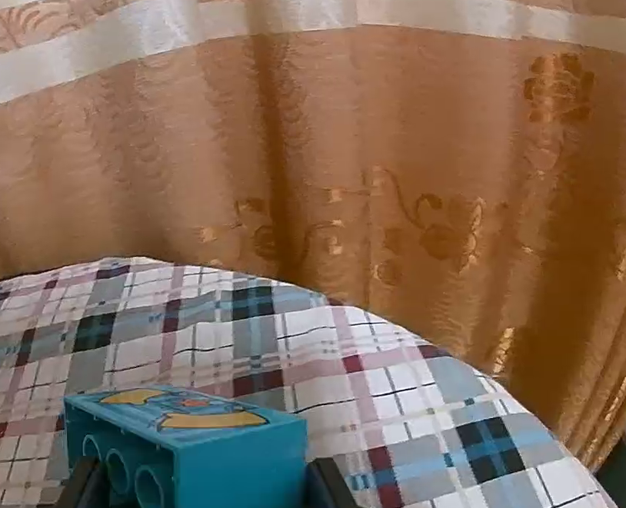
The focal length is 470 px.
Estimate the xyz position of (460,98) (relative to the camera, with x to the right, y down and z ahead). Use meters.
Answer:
(0.132, -0.137, 0.383)

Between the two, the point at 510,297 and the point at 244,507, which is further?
the point at 510,297

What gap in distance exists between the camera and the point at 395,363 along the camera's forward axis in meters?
0.19

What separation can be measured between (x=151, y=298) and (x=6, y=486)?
0.12 meters

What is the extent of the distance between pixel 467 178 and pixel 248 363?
309 millimetres

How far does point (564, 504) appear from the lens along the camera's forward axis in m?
0.13

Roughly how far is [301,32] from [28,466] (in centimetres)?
28.8

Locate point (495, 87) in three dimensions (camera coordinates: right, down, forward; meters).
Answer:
(0.162, -0.146, 0.370)

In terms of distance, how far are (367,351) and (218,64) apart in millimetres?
228

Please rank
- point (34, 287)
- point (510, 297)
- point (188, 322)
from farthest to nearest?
point (510, 297), point (34, 287), point (188, 322)

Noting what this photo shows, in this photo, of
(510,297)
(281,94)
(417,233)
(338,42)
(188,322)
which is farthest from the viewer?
(510,297)

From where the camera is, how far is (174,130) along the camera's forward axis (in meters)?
0.27

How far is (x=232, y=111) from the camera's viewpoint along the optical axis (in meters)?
0.33

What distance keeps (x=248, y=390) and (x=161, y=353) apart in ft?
0.16

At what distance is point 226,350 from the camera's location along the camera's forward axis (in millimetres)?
204

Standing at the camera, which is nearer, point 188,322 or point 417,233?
point 188,322

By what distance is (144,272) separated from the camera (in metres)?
0.26

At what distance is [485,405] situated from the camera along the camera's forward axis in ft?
0.56

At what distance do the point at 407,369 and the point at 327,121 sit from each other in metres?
0.19

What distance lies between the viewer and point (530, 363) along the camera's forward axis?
561mm

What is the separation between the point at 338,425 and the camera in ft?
0.55

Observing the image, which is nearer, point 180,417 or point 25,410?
point 180,417

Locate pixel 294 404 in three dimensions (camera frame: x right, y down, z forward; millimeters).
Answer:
(-6, 58, 176)
